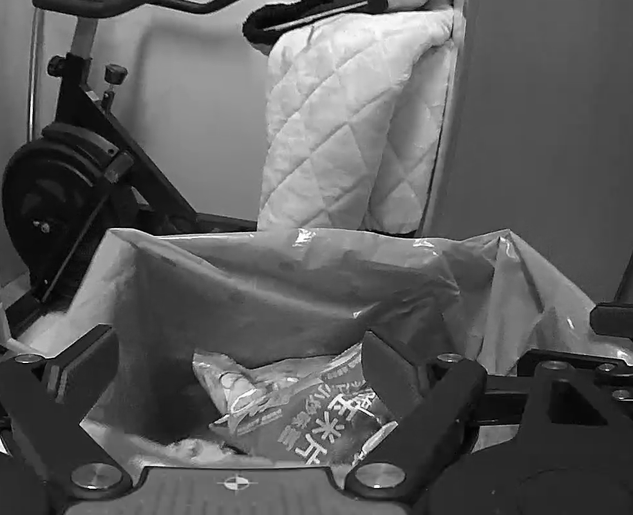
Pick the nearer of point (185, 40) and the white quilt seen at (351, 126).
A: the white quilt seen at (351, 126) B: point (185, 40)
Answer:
A
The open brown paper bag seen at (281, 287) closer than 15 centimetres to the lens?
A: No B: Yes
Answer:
A
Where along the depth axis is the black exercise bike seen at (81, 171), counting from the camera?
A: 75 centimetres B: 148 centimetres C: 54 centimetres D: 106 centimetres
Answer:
D
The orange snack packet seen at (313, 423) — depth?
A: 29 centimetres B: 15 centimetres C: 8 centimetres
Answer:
A
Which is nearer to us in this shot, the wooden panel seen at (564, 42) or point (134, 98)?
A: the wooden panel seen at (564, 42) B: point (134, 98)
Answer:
A
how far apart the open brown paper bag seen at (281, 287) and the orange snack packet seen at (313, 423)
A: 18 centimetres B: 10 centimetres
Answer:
B
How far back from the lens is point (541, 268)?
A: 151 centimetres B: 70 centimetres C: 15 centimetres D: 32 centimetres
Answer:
D
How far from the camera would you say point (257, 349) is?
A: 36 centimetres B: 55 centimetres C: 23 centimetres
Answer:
A
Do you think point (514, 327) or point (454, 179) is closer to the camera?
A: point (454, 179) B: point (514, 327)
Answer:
B
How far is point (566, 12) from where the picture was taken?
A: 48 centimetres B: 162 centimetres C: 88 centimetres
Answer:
A
